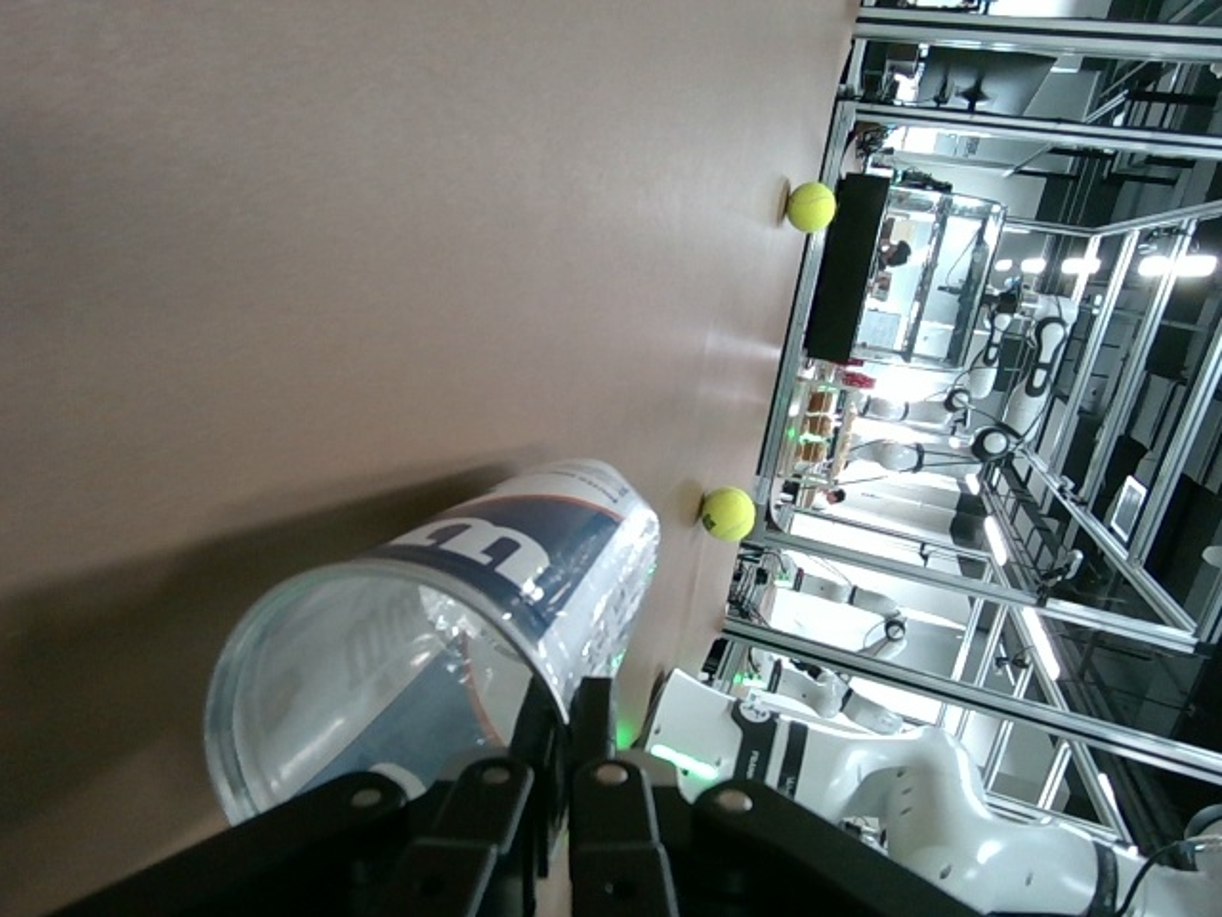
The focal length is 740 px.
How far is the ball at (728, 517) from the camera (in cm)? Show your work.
Real size ~ 6.7 cm
Endpoints: (728, 488), (728, 541)
Size in the image = 541 - 488 = 53 px
Depth = focal length * real size / size in the image = 740 * 6.7 / 53 = 93.5 cm
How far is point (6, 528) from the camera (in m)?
0.125
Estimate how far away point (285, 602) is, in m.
0.164
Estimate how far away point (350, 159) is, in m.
0.186
